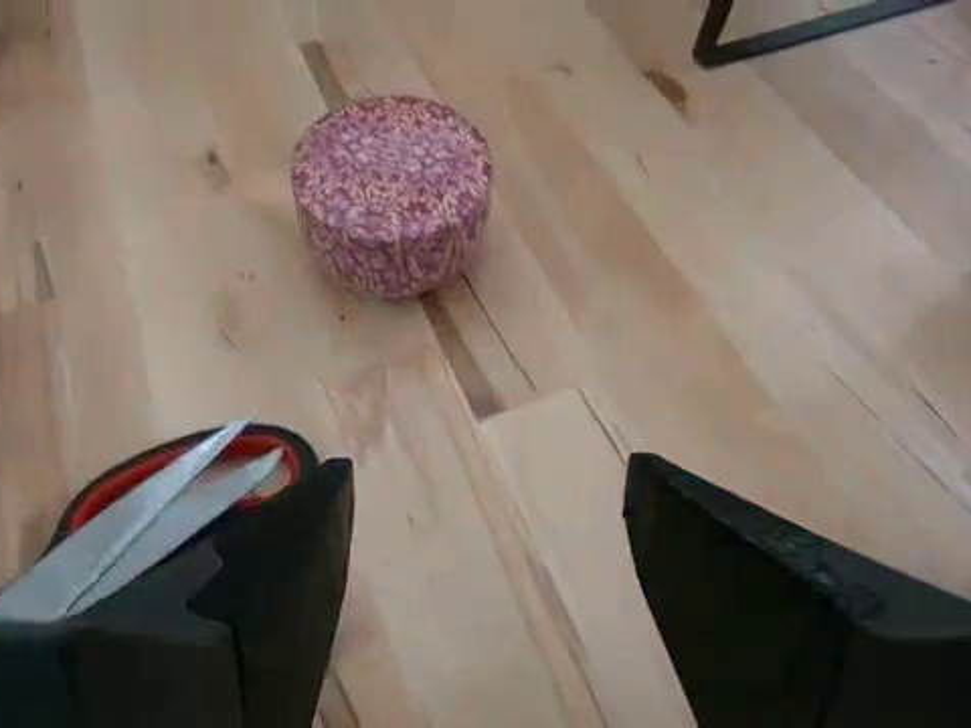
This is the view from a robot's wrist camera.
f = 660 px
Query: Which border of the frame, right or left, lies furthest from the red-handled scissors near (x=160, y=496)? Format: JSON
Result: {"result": "right"}
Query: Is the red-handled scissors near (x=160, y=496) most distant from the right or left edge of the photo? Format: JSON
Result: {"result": "right"}
